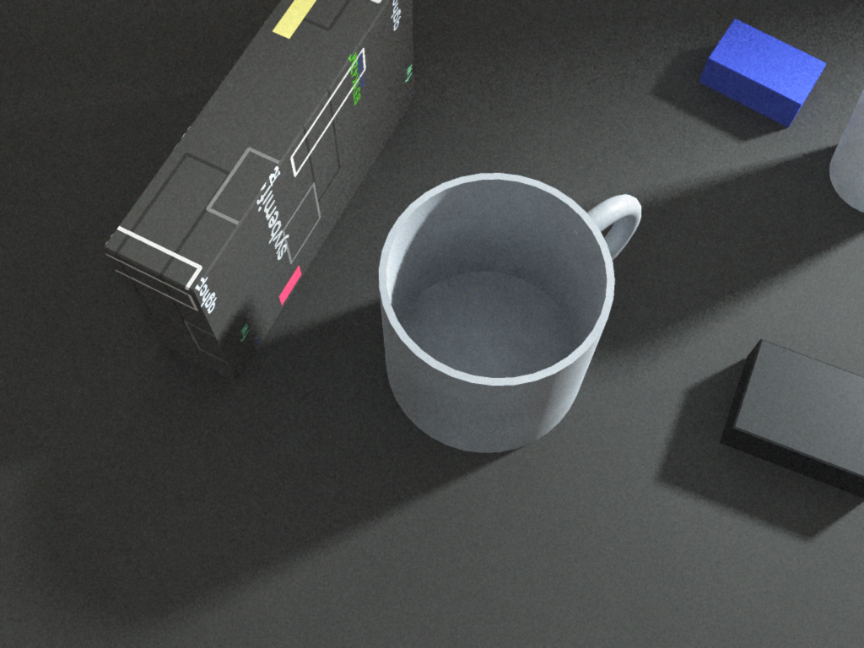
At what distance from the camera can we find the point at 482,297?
50.0 centimetres

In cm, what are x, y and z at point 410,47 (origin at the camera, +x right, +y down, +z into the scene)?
(-1.0, -13.3, 50.6)

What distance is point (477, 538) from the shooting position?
18.06 inches

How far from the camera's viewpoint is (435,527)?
1.511 ft

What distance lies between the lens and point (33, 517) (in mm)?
461

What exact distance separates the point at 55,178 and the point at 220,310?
0.521ft

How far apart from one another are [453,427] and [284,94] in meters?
0.155

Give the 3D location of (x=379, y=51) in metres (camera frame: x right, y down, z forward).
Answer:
(-0.023, -0.121, 0.467)

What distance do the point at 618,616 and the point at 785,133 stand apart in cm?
26.2

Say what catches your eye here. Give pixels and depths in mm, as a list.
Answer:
- mug (496,305): 498 mm
- block (761,72): 532 mm

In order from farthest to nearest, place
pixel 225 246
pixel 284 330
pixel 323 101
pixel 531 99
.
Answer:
1. pixel 531 99
2. pixel 284 330
3. pixel 323 101
4. pixel 225 246

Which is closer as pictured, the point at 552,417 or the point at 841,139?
the point at 552,417

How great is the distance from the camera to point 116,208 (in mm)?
522

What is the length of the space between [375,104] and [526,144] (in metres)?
0.087

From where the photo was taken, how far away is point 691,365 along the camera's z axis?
1.612 ft

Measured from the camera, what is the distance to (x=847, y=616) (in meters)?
0.447

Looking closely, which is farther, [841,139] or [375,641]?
[841,139]

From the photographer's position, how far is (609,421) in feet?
1.576
